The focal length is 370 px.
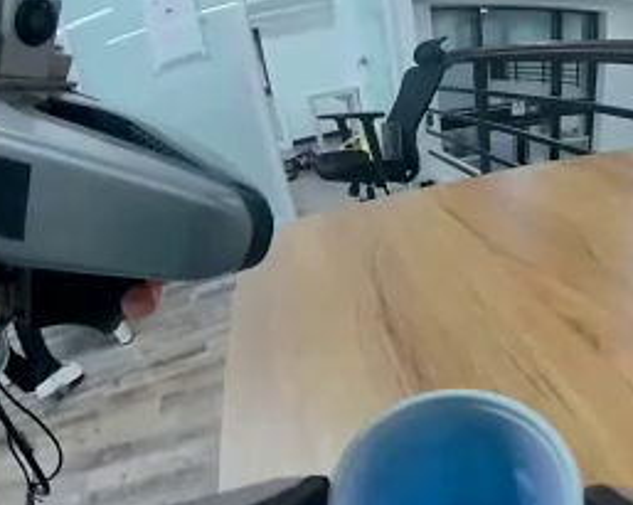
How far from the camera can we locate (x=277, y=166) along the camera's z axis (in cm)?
275.2

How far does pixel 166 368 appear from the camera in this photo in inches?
66.23

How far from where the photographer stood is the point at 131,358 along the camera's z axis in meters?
1.843

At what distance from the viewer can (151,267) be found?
3.87 inches

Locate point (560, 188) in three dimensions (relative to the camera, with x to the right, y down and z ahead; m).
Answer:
(0.330, -0.100, 0.443)

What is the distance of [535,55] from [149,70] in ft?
7.379

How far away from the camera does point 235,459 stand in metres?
0.234

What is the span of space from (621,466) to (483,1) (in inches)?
233.90

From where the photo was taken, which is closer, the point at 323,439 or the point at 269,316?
the point at 323,439

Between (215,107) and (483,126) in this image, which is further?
(215,107)

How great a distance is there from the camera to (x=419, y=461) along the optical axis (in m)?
0.104

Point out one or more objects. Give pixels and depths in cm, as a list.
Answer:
- blue cup (459, 498): 10.3 cm

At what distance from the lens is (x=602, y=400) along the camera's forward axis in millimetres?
168

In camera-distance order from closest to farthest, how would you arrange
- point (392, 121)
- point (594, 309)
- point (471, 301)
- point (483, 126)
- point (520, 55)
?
point (594, 309) → point (471, 301) → point (520, 55) → point (483, 126) → point (392, 121)

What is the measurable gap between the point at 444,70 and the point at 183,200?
7.227ft

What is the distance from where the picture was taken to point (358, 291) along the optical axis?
35.6 cm

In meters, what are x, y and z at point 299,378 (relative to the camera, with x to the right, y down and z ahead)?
(-0.016, 0.093, 0.278)

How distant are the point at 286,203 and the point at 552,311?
268.7 centimetres
